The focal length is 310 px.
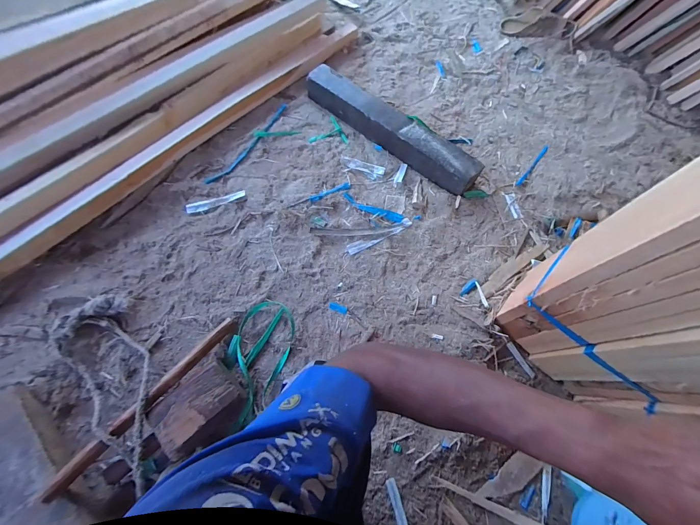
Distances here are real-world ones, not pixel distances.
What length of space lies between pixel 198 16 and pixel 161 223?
0.686 metres

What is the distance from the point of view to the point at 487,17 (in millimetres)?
1326

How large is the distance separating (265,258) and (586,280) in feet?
2.425

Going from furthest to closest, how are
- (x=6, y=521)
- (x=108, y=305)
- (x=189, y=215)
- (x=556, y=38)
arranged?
(x=556, y=38), (x=189, y=215), (x=108, y=305), (x=6, y=521)

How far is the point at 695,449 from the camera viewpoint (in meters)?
0.208

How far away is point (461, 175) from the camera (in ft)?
2.940

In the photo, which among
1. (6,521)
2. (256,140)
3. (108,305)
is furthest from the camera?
(256,140)

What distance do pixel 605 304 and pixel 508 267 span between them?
38.0 centimetres

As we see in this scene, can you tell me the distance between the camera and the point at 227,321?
0.798m

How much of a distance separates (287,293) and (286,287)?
1.6 cm

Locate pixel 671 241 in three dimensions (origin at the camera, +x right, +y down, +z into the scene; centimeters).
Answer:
(36.8, -2.3, 35.2)

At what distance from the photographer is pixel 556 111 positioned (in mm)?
1100

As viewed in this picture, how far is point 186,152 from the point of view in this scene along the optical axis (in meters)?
0.993

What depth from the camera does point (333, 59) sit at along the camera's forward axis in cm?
125.6

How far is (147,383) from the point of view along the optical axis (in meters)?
0.718

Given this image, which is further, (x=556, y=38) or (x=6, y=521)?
(x=556, y=38)

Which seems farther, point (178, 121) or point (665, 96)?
point (665, 96)

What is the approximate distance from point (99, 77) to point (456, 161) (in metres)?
1.098

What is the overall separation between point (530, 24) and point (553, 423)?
5.029 ft

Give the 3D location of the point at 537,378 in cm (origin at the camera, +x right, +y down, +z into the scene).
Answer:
(47.2, 29.3, 77.3)

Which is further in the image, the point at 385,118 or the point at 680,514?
the point at 385,118

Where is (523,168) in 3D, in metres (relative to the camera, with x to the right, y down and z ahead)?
(0.574, -0.310, 1.013)

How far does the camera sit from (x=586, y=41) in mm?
1204
